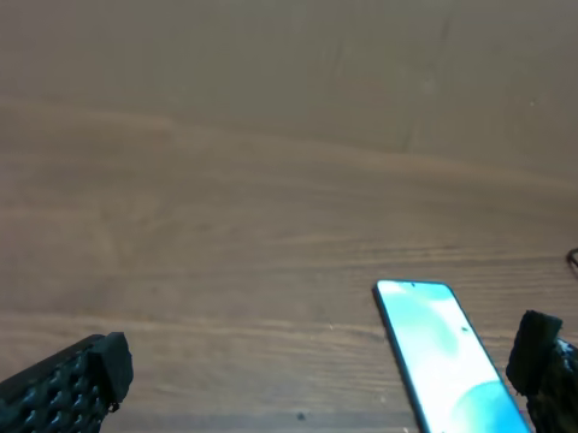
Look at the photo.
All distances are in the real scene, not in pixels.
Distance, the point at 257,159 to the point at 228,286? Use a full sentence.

distance from the point at 257,159 to the point at 228,286 is roughly 0.237 meters

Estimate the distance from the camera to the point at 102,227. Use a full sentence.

The camera depth at the point at 102,227 is 0.350 meters.

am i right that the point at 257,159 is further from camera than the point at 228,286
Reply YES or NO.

YES.

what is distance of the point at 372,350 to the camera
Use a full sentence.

The point at 372,350 lies at roughly 0.291 meters from the camera.

